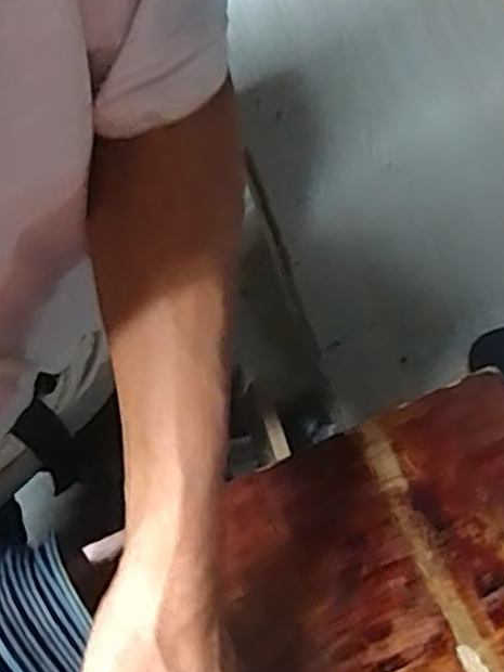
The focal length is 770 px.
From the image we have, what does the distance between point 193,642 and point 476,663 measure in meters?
0.263

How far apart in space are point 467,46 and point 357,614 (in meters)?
0.606

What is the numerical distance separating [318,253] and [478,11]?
341 millimetres

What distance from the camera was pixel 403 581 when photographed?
1.790 ft

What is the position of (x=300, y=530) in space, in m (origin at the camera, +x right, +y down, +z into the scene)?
(0.034, 0.137, 0.552)

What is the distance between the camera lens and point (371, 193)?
30.97 inches

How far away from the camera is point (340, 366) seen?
2.405 feet

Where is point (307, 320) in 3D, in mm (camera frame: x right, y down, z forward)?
(52, -15, 743)

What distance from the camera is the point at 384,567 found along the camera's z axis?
0.548 m

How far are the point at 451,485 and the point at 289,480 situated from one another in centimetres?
11.8

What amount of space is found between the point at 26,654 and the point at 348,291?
475 mm

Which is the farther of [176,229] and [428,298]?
[428,298]

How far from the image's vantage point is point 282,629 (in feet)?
1.744

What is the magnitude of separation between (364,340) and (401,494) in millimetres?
209

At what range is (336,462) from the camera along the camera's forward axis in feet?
1.862

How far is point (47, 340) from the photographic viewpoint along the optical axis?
45.7 centimetres

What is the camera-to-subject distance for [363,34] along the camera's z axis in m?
0.829

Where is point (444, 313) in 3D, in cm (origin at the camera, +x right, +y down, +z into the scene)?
(18.7, -2.2, 76.6)

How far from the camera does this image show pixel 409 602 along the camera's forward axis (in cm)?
54.2
